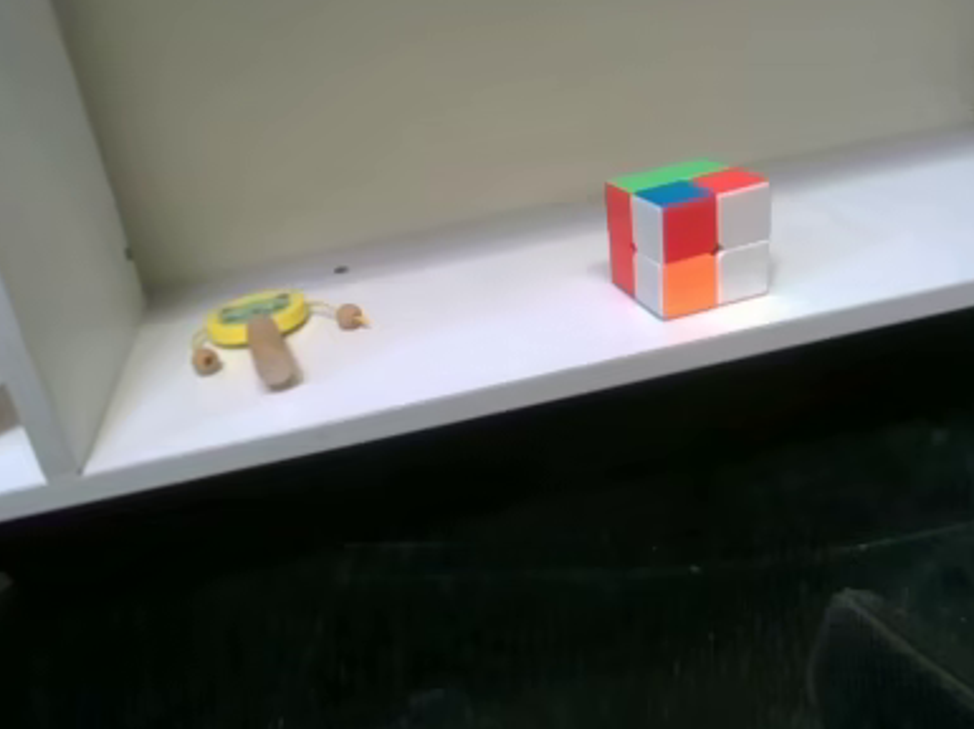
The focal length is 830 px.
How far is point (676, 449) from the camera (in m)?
0.415
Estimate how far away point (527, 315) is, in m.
0.373
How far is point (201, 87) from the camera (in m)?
0.444
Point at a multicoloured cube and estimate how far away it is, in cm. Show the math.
Pixel: (686, 211)
Endpoints: (610, 240), (767, 240)
Apparent span = 767 - 610 = 157 px
True span ≈ 6.4 cm
Depth = focal length × true span / apparent span = 830 × 6.4 / 157 = 33.8 cm
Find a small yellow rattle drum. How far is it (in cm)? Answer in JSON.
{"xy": [254, 320], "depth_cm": 39.7}
